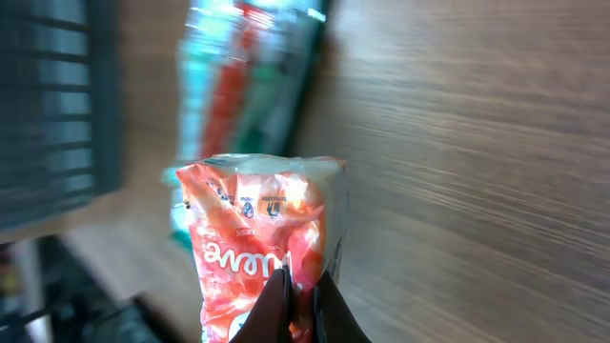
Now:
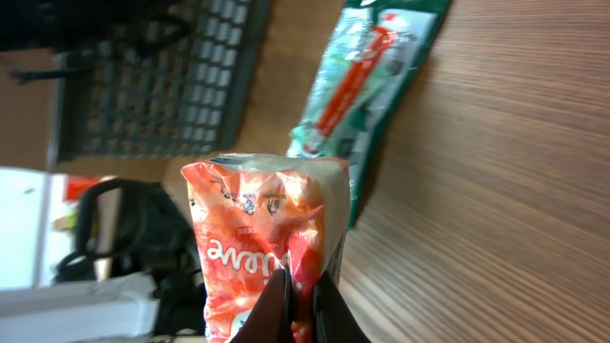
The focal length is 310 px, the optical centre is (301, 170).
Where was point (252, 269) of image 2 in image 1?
moved
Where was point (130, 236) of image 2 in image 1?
[60, 284]
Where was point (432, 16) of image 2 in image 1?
out of view
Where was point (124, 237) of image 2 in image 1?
[55, 286]
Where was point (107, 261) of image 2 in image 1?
[43, 320]
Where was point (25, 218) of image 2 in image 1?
out of view
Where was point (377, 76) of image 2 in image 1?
[262, 81]
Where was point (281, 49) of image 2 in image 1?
[143, 50]
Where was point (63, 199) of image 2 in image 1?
out of view
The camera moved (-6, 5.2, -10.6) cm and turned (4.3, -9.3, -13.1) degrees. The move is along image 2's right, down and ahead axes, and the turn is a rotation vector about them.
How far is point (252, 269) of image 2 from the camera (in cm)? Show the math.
In image 1: it moved, so can't triangulate
Depth ~ 10.3 cm
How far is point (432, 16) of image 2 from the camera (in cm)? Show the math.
In image 1: out of view, so can't triangulate
Depth ~ 30.2 cm
